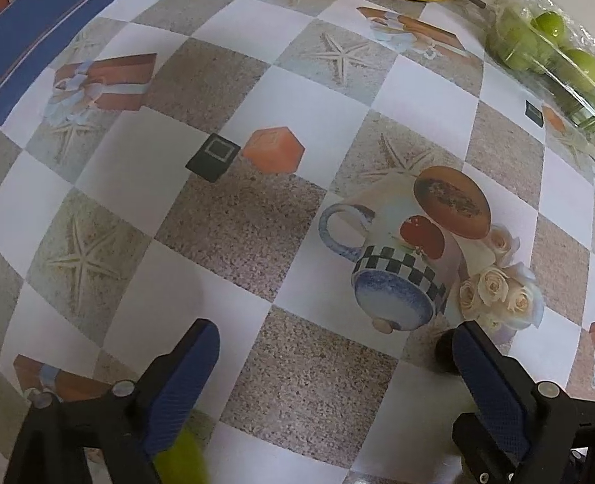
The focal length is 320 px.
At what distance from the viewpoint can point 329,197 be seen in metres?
0.160

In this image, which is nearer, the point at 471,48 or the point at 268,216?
the point at 268,216

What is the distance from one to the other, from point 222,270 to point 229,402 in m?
0.062

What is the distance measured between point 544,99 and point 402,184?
0.196 meters

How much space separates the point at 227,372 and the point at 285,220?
0.077 meters

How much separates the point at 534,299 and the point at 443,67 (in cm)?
17.6

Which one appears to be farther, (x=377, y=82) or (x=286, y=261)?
(x=377, y=82)

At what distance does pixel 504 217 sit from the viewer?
16.7 centimetres

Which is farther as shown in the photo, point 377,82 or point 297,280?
point 377,82

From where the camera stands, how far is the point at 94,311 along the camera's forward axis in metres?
0.136

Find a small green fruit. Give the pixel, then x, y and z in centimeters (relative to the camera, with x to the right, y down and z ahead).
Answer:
(183,475), at (-4.8, 9.2, 9.6)

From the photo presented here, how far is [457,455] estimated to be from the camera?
0.130m

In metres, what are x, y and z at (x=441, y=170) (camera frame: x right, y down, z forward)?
(0.083, -0.042, 0.170)

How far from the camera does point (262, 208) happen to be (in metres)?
0.156

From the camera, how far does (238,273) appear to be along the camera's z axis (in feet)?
0.484

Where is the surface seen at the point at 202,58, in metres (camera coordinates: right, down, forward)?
(-0.065, -0.117, 0.177)

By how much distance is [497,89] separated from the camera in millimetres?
196

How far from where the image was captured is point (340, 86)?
179mm
